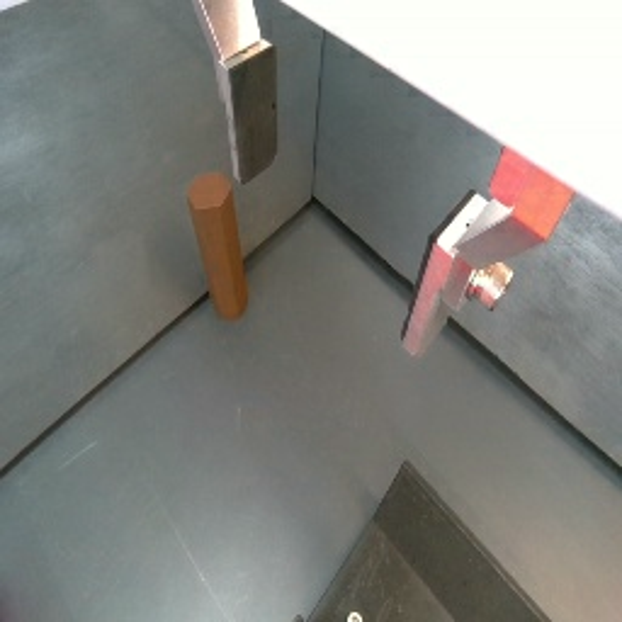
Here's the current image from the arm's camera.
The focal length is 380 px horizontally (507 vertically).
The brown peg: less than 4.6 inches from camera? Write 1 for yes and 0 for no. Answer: 0
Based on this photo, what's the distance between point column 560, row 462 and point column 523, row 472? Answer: approximately 1.2 inches
